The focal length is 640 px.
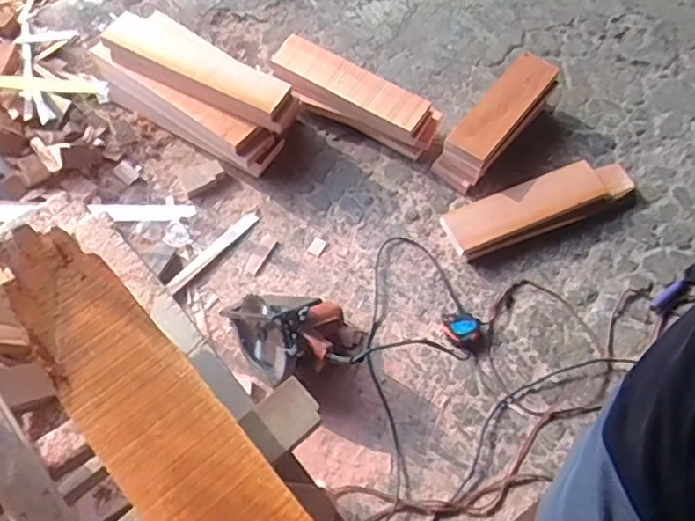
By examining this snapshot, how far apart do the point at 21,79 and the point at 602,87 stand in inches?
62.20

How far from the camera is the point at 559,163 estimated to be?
1755mm

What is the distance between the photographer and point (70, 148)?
59.86 inches

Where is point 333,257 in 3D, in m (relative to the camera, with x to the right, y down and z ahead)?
(-0.033, -0.008, 1.578)

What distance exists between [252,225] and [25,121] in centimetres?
58.5

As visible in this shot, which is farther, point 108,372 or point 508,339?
point 508,339

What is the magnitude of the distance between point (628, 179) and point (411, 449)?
2.994 feet

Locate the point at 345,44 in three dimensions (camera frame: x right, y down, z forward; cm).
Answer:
(-0.6, -62.9, 187.9)

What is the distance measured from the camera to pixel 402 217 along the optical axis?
1642 millimetres

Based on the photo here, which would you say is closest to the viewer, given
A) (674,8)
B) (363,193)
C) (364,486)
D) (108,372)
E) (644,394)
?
(644,394)

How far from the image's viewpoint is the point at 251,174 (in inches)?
63.64

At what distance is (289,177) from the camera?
1.642 meters

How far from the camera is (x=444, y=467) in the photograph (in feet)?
4.493

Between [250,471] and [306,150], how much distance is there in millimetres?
1156

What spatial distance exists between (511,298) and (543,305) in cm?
7.6

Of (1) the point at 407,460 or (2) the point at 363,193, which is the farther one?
(2) the point at 363,193

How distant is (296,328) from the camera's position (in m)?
1.298

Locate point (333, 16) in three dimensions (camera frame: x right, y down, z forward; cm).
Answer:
(-4.0, -71.5, 188.8)

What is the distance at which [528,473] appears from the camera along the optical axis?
54.22 inches

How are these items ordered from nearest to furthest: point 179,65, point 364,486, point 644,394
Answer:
point 644,394
point 364,486
point 179,65

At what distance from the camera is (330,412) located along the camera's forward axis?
4.606 feet

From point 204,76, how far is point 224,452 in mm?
1103

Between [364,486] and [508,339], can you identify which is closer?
[364,486]
